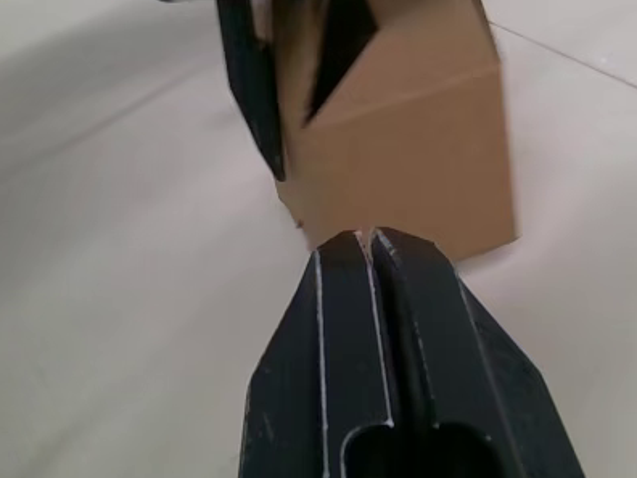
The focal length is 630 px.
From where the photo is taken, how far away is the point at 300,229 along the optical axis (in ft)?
0.758

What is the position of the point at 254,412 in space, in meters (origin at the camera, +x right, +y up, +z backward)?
(-0.006, -0.017, -0.064)

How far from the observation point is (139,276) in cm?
22.9

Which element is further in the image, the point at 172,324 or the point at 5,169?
the point at 5,169

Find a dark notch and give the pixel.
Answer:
(343, 47)

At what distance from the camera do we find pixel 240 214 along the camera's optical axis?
24.4cm

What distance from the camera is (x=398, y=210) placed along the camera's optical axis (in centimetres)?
18.4

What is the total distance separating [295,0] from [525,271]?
0.110 metres

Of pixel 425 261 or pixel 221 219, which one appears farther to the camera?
pixel 221 219

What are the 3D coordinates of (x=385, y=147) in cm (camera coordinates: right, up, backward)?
(1.8, 2.5, -17.3)

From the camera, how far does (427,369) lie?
6.4 cm

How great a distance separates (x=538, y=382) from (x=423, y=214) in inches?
4.86

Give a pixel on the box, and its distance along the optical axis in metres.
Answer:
(422, 142), 0.174 metres

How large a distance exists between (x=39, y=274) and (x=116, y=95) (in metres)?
0.128

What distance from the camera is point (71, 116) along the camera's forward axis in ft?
1.063

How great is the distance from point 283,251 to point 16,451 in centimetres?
10.5

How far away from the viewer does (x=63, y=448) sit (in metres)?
0.185

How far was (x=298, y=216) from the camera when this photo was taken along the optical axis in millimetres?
220

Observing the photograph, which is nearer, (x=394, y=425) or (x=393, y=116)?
(x=394, y=425)
